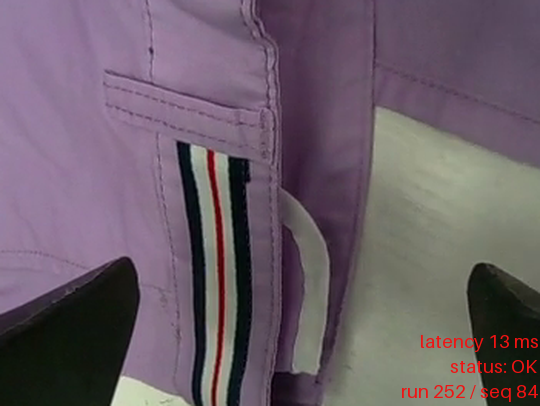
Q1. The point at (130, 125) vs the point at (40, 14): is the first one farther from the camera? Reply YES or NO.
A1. NO

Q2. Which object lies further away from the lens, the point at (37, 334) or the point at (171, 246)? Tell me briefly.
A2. The point at (171, 246) is further.

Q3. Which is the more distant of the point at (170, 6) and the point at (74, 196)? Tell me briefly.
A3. I think the point at (74, 196).

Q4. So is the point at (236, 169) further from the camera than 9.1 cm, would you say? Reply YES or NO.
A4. YES

